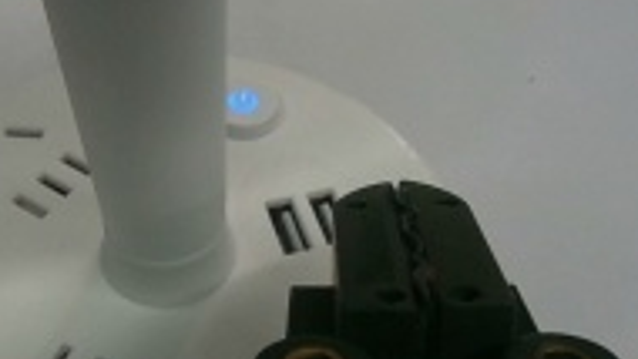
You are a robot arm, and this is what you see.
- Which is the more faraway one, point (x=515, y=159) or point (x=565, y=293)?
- point (x=515, y=159)
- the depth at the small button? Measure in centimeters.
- 15.7 centimetres
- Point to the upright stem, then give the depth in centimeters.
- (x=119, y=35), 8.6 centimetres
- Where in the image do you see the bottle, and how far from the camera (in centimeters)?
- not visible
